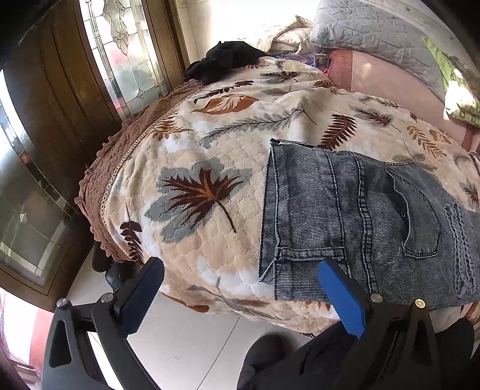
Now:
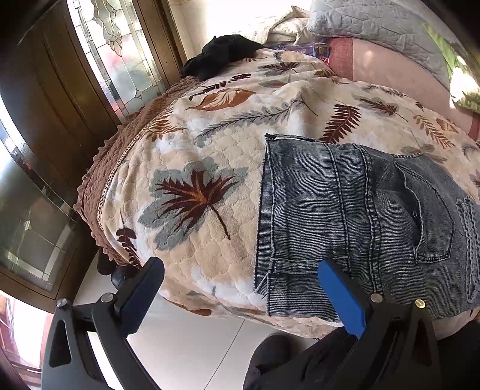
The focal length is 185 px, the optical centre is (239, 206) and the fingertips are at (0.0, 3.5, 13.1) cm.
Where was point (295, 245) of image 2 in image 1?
[296, 236]
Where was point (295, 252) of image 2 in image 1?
[297, 243]
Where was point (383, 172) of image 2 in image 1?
[375, 176]
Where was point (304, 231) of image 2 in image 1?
[305, 224]
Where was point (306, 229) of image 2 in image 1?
[307, 223]
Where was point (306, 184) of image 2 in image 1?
[306, 184]
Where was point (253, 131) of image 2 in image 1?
[256, 136]
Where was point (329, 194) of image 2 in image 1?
[327, 193]
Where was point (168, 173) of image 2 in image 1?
[175, 171]
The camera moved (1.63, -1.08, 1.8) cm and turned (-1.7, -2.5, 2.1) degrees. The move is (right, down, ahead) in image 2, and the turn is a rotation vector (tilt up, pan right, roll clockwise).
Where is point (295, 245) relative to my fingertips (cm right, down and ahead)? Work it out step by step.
Match in image 1: (296, 236)
Lens distortion: small
With the camera's turn undone = (296, 236) rotated by (1.7, 2.5, -2.1) degrees = (306, 229)
Parallax in y = 229 - 245 = -16 px
Pixels from centre = 229 - 206 = 23 px
Depth = (focal length · move down - pixels from centre · move ahead) / parallax = (185 · (-1.08) - 23 · 1.8) / (-16) = (-199.8 - 41.4) / (-16) = -241.2 / (-16) = 15.1 cm
Right of the camera ≈ 4.8 cm
Down from the camera ≈ 3.4 cm
Offset = (right, down, depth) - fingertips = (4.8, 3.4, 15.1) - (0.0, 3.5, 13.1) = (4.8, -0.1, 2.0) cm
Between the fingers? no
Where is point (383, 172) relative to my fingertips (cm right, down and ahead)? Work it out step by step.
Match in image 1: (375, 176)
Lens distortion: too large to triangulate
Depth by eye ≈ 15.1 cm
Right of the camera ≈ 15.6 cm
Down from the camera ≈ -3.7 cm
Offset = (right, down, depth) - fingertips = (15.6, -3.7, 15.1) - (0.0, 3.5, 13.1) = (15.6, -7.2, 2.0) cm
Between the fingers? no
